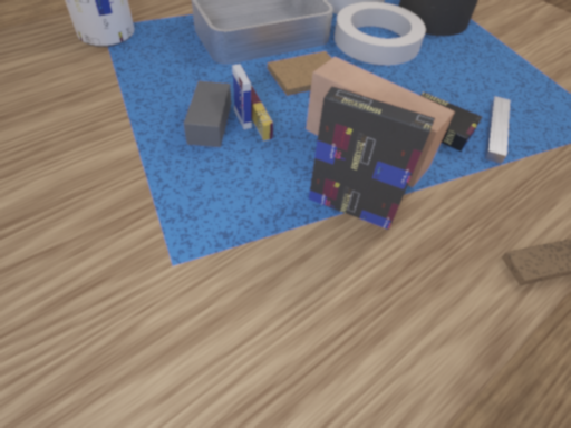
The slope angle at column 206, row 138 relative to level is 90°.
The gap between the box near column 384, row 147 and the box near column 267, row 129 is 7.3 centimetres.
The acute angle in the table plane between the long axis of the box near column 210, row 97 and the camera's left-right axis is 86°.
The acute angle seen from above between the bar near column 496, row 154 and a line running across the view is 69°.
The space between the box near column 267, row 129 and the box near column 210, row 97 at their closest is 1.3 centimetres.
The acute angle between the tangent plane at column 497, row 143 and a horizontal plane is 0°.
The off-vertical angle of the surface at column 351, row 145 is 0°.
